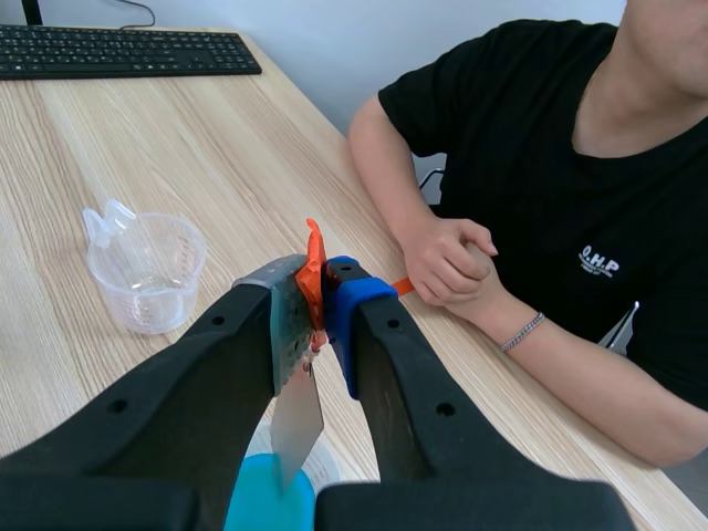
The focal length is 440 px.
**ok so the point at x=677, y=337 and the point at x=124, y=118, which one is further away from the camera in this shot**
the point at x=124, y=118

**ok so the point at x=615, y=415 and the point at x=279, y=170, which one is further away from the camera in this shot**
the point at x=279, y=170

**ok so the point at x=417, y=502 and the point at x=89, y=357, which one is further away from the camera in this shot**
the point at x=89, y=357

**What's the camera depth reading for the point at x=326, y=403?**
16.7 in

